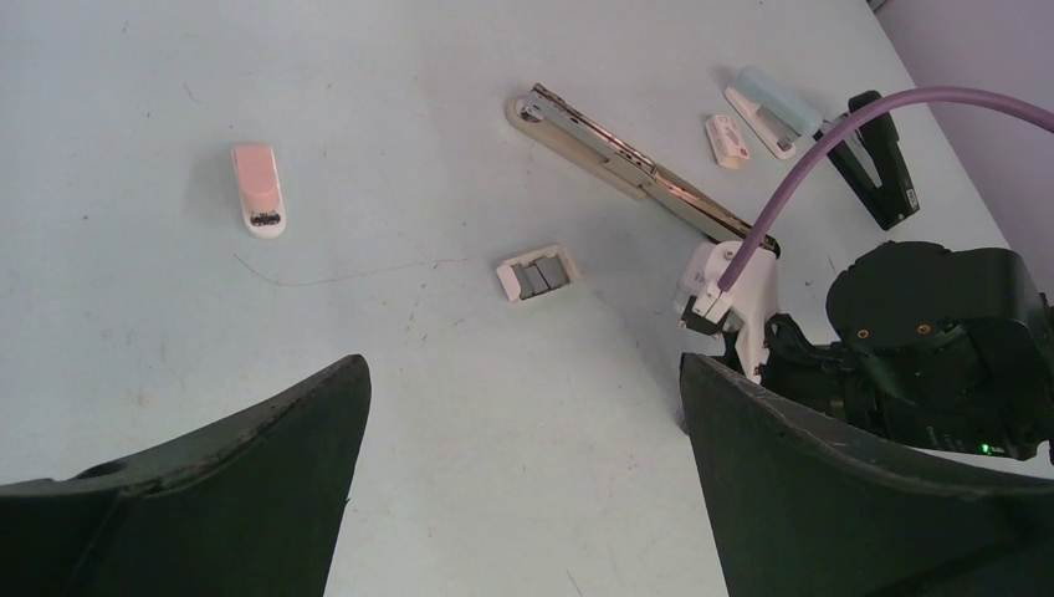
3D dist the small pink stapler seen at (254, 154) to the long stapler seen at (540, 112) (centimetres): 24.0
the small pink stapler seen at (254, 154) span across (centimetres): 2.4
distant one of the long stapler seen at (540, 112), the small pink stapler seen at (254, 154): long stapler
